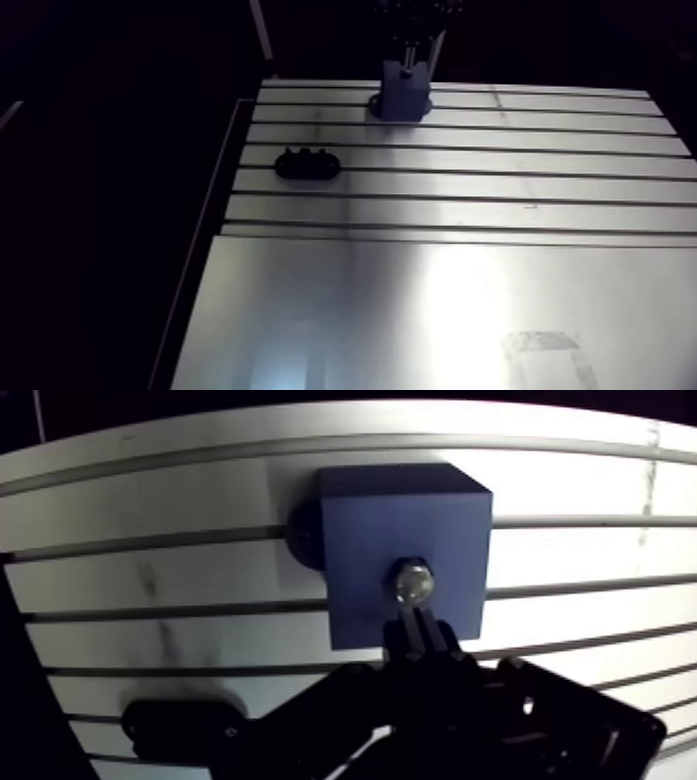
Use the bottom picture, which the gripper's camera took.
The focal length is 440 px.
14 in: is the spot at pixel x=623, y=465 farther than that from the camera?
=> no
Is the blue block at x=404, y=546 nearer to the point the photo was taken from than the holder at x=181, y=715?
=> yes
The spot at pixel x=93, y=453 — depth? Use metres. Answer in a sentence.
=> From the lens, the spot at pixel x=93, y=453 is about 0.225 m away.
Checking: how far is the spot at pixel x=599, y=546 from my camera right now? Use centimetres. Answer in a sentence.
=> Measured from the camera, the spot at pixel x=599, y=546 is 27.1 cm away.
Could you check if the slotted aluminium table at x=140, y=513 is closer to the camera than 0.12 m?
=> no
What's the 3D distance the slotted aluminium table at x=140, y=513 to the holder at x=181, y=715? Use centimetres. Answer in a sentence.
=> The holder at x=181, y=715 lies at a distance from the slotted aluminium table at x=140, y=513 of about 15.3 cm.
